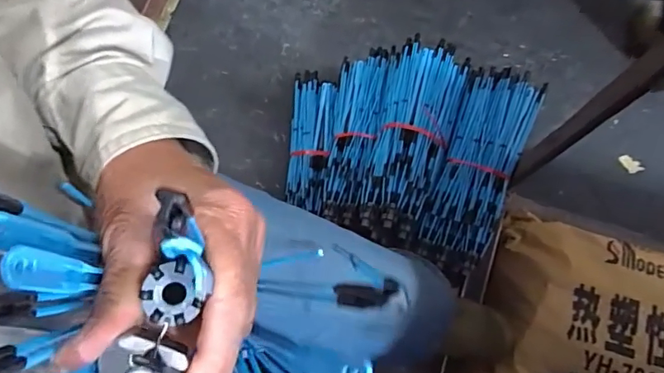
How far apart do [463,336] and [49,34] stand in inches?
28.81

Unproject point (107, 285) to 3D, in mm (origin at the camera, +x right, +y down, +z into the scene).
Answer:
(-81, 36, 177)

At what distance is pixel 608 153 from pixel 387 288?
0.819 metres

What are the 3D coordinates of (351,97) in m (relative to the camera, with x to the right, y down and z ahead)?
(0.035, -0.160, 0.877)

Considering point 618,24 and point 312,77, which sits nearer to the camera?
point 312,77

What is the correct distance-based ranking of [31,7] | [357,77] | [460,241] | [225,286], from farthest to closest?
[357,77], [460,241], [31,7], [225,286]

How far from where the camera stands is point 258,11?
43.52 inches

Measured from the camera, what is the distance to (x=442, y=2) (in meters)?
1.115

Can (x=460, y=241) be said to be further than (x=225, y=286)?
Yes

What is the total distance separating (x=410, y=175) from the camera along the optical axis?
29.10 inches

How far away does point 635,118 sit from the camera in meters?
1.036

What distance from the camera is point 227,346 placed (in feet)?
0.569

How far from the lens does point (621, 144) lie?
1028mm

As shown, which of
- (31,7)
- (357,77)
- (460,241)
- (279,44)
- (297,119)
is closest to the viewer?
(31,7)

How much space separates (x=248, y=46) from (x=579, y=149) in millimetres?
767

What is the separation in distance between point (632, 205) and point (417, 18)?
596 millimetres

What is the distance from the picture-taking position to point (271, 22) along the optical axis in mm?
1084

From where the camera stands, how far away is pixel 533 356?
75.6 cm

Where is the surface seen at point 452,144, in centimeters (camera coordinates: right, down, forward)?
(19.2, -6.6, 77.3)

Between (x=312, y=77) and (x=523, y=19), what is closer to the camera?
(x=312, y=77)

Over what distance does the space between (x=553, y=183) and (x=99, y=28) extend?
973 millimetres

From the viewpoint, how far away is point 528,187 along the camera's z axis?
1042 millimetres

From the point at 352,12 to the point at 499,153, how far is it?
0.549m
